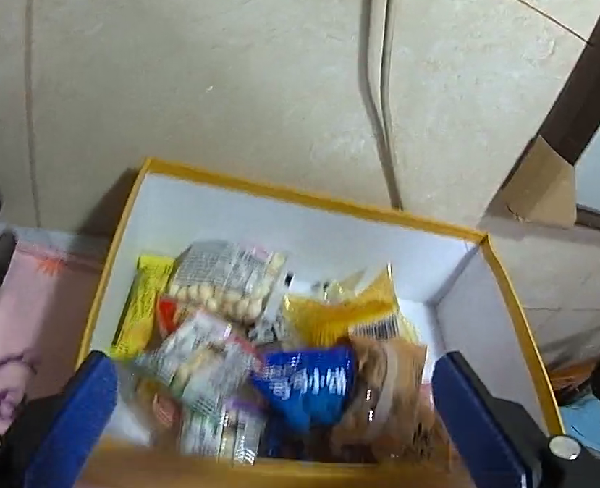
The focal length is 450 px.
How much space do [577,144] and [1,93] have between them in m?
0.521

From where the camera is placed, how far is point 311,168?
40.0cm

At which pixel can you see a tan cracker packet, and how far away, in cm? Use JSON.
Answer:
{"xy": [388, 395], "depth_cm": 30.7}

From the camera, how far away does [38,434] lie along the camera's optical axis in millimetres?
73

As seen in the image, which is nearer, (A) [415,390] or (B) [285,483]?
(B) [285,483]

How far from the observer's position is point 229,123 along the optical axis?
35.3 cm

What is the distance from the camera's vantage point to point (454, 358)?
0.109 metres

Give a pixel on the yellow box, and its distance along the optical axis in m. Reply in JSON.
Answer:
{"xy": [310, 207], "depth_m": 0.371}

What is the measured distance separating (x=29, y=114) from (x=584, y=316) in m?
0.934

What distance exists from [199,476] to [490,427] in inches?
6.80

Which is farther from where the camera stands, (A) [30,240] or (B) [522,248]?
(B) [522,248]

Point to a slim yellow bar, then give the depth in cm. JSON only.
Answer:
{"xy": [147, 301], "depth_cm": 34.6}

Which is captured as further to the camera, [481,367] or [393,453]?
[481,367]

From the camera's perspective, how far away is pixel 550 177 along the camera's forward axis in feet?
1.281

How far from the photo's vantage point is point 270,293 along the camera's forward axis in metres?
0.365

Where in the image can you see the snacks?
[265, 345]

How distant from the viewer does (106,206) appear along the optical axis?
393 mm

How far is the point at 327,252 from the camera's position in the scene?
40.9 cm

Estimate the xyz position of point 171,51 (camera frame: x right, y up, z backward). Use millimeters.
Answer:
(-94, 143, -299)

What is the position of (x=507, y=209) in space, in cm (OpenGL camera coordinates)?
(24.4, 3.9, -48.1)

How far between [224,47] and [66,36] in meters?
0.121

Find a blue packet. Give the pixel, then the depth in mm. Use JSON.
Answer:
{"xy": [310, 381], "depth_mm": 306}
